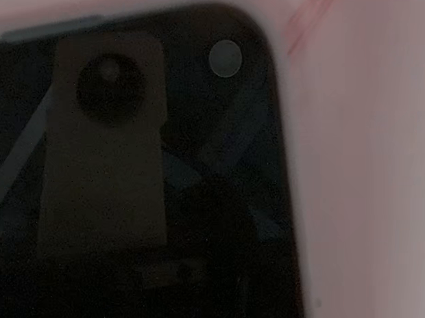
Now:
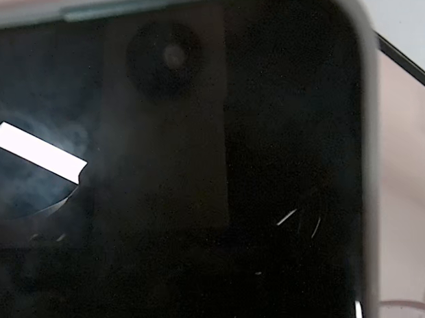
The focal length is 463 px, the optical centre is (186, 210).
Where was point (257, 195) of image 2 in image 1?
moved
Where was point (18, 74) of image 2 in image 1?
moved
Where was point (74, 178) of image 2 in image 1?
moved
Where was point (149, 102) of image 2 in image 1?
moved
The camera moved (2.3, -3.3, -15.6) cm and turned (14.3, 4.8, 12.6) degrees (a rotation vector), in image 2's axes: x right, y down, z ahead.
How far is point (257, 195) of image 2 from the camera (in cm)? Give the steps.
Match in image 1: it moved, so can't triangulate
Estimated depth ≈ 7.2 cm
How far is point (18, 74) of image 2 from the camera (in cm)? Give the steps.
Match in image 1: it moved, so can't triangulate
Estimated depth ≈ 6.5 cm
